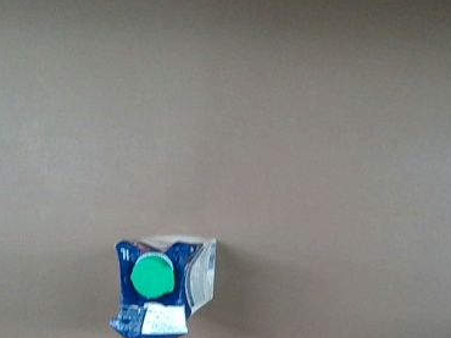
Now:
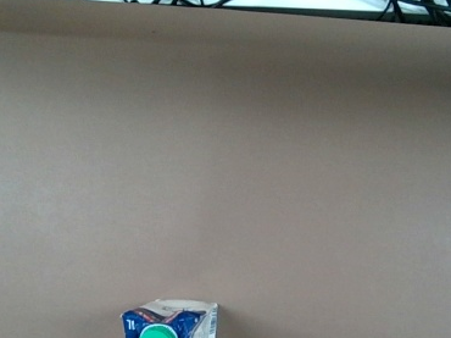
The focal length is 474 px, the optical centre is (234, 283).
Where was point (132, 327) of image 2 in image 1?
[126, 257]
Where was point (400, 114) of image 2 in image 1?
[408, 34]
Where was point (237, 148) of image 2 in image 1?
[234, 74]
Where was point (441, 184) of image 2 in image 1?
[450, 112]
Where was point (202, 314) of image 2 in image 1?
[199, 246]
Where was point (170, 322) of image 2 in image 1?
[165, 252]
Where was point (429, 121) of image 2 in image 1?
[439, 42]
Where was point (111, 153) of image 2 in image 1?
[102, 81]
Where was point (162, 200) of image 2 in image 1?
[157, 132]
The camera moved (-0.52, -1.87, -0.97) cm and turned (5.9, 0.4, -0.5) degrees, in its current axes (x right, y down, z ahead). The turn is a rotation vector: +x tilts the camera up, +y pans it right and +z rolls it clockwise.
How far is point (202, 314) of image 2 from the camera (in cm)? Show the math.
Same point in image 1: (199, 246)
Lens distortion: small
Without the rotation = (199, 246) rotated by (-5.9, -0.4, 0.5) degrees = (196, 295)
Disparity in y = 295 - 314 = -19 px
Pixels from centre = 295 - 283 = 12 px
Depth = (focal length · move down - pixels from centre · move ahead) / disparity = (474 · (-1.87) - 12 · (-0.97)) / (-19) = (-886.38 - (-11.64)) / (-19) = -874.74 / (-19) = 46.0 cm
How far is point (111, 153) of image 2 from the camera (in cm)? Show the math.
Same point in image 1: (102, 81)
Lens distortion: small
Without the rotation = (102, 81) rotated by (-5.9, -0.4, 0.5) degrees = (105, 135)
Disparity in y = 135 - 153 = -18 px
Pixels from centre = 135 - 283 = -148 px
Depth = (focal length · move down - pixels from centre · move ahead) / disparity = (474 · (-1.87) - (-148) · (-0.97)) / (-18) = (-886.38 - 143.56) / (-18) = -1029.94 / (-18) = 57.2 cm
